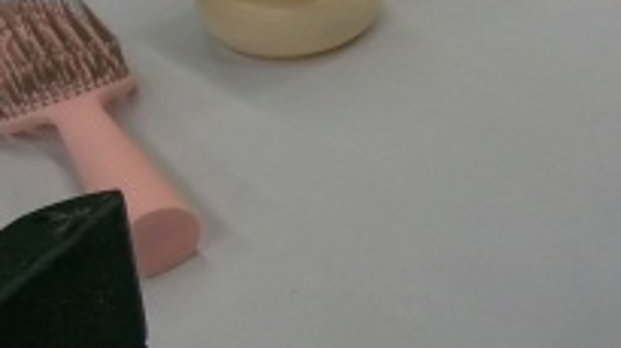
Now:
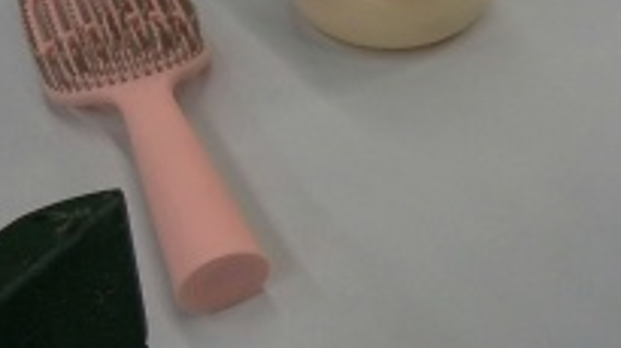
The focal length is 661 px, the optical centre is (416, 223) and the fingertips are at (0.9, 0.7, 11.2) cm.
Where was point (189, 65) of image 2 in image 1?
[116, 85]
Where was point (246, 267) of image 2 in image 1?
[179, 229]
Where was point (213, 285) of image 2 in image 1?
[149, 245]
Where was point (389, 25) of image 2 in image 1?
[292, 33]
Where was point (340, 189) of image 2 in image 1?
[263, 168]
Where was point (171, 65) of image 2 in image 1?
[99, 86]
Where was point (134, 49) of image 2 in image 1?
[65, 80]
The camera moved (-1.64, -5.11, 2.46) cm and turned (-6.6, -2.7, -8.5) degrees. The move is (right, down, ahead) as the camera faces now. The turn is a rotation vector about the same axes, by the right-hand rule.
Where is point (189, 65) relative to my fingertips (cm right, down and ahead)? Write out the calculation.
In image 1: (116, 85)
Lens distortion: small
Corrected for the turn = (116, 85) rotated by (6.6, 2.7, 8.5) degrees = (173, -35)
Parallax in y = -35 - 65 = -100 px
Pixels from centre = -35 - 223 = -258 px
Depth = (focal length · move down - pixels from centre · move ahead) / parallax = (661 · (-5.11) - (-258) · 2.46) / (-100) = (-3377.71 - (-634.68)) / (-100) = -2743.03 / (-100) = 27.4 cm
Right of the camera = (x - centre x) · depth / focal length = (189 - 416) · 27.4 / 661 = -9.4 cm
Down from the camera = (y - centre y) · depth / focal length = (65 - 223) · 27.4 / 661 = -6.5 cm
Offset = (right, down, depth) - fingertips = (-9.4, -6.5, 27.4) - (0.9, 0.7, 11.2) = (-10.3, -7.2, 16.2) cm
Between the fingers? no
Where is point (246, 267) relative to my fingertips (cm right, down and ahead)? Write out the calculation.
In image 1: (179, 229)
Lens distortion: small
Corrected for the turn = (179, 229) rotated by (6.6, 2.7, 8.5) degrees = (219, 121)
Parallax in y = 121 - 267 = -146 px
Pixels from centre = 121 - 223 = -102 px
Depth = (focal length · move down - pixels from centre · move ahead) / parallax = (661 · (-5.11) - (-102) · 2.46) / (-146) = (-3377.71 - (-250.92)) / (-146) = -3126.79 / (-146) = 21.4 cm
Right of the camera = (x - centre x) · depth / focal length = (246 - 416) · 21.4 / 661 = -5.5 cm
Down from the camera = (y - centre y) · depth / focal length = (267 - 223) · 21.4 / 661 = 1.4 cm
Offset = (right, down, depth) - fingertips = (-5.5, 1.4, 21.4) - (0.9, 0.7, 11.2) = (-6.4, 0.7, 10.2) cm
Between the fingers? no
